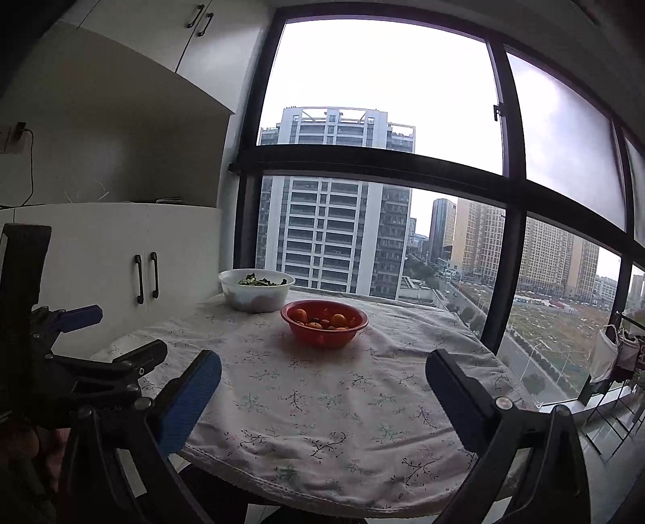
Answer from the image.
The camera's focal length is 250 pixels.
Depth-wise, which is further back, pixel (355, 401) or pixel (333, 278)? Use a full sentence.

Depth comparison of pixel (355, 401) and pixel (333, 278): the farther is pixel (333, 278).

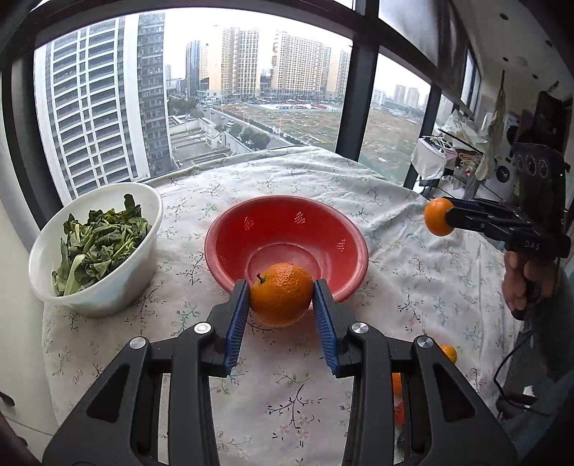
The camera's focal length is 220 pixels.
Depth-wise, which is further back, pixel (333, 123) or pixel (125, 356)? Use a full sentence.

Depth comparison of pixel (333, 123) and pixel (125, 356): the farther is pixel (333, 123).

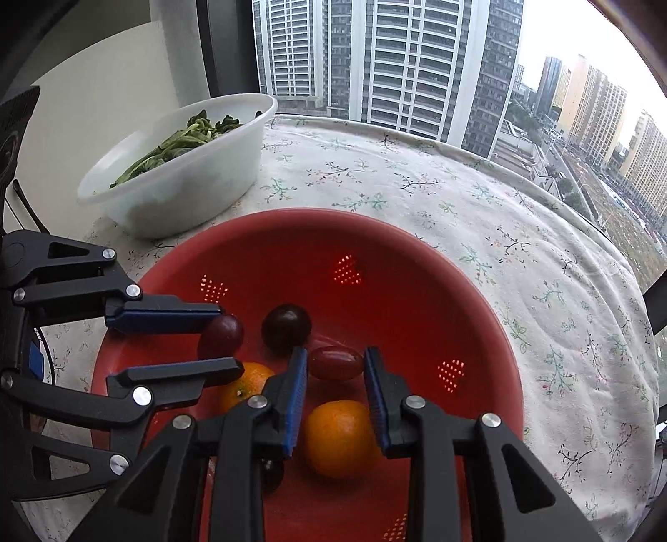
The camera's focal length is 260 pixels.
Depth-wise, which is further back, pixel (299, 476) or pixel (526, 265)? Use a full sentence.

Depth comparison of pixel (299, 476) and pixel (526, 265): the farther is pixel (526, 265).

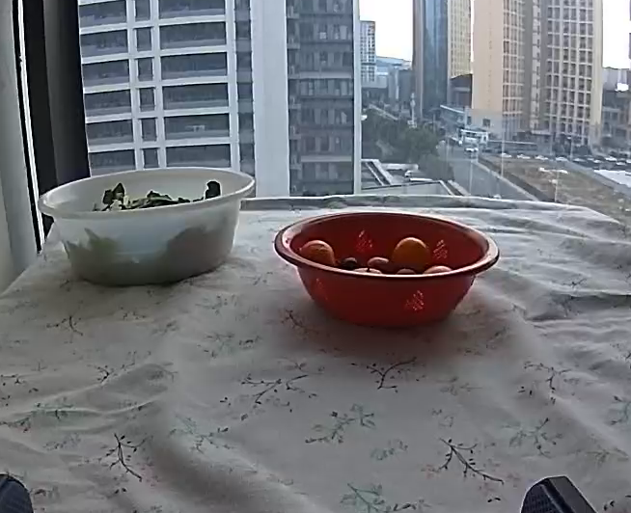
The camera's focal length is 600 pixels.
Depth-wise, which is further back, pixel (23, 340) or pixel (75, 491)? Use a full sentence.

Depth comparison of pixel (23, 340) and pixel (75, 491): the farther is pixel (23, 340).

